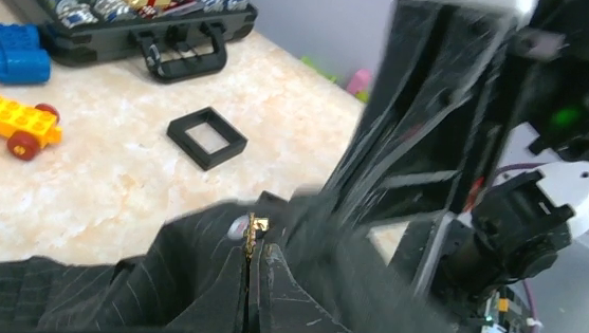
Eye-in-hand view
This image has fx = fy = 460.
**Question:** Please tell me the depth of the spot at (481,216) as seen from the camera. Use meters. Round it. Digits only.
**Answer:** 0.49

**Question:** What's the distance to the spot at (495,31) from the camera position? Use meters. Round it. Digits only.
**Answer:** 0.20

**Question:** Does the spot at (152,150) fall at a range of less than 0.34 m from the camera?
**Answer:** No

